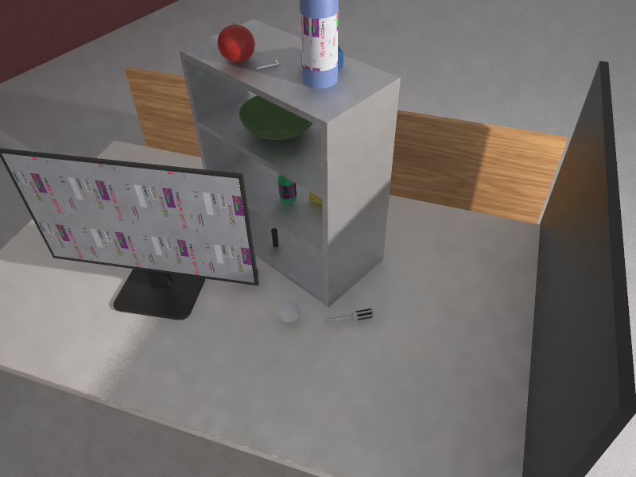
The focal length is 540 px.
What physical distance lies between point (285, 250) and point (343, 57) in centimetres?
61.1

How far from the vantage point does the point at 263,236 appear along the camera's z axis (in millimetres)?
1651

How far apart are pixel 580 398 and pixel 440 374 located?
488 millimetres

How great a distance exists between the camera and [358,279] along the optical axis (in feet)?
5.019

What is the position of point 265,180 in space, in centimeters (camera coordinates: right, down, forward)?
(-14.8, -16.6, 154.5)

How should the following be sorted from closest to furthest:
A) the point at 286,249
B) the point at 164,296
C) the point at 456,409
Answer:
the point at 456,409 < the point at 164,296 < the point at 286,249

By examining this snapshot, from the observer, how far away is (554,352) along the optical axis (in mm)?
1104

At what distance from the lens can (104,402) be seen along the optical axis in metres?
1.303

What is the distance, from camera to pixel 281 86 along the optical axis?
3.839 ft

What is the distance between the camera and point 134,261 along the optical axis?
1439 millimetres

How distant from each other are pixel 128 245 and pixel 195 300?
23.3 cm

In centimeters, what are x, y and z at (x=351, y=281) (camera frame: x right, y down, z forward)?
(9.3, 11.8, 150.3)

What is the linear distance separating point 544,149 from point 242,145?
3.194ft

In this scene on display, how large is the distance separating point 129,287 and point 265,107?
0.628 meters

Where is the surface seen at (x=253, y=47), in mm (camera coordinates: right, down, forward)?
(-146, -430, 1223)

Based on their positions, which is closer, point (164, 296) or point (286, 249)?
point (164, 296)

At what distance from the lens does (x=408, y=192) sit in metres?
2.006

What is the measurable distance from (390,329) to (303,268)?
12.18 inches

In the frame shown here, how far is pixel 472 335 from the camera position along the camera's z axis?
1.401 metres

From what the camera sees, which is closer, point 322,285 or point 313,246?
point 313,246

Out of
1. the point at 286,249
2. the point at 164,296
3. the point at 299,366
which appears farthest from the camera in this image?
the point at 286,249

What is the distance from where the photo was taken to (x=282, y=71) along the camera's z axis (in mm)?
1218

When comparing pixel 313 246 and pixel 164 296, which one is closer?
pixel 313 246
